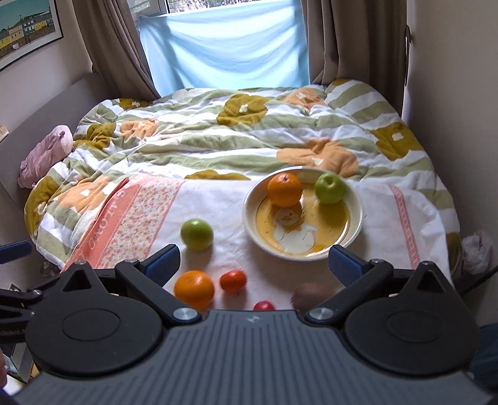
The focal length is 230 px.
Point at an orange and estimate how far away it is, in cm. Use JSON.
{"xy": [194, 287], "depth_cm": 28.5}
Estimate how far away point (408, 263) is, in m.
0.294
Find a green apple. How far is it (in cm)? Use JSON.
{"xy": [196, 232], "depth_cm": 35.1}
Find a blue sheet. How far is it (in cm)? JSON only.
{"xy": [253, 44], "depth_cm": 130.4}
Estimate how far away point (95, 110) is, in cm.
117.6
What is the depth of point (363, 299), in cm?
6.4
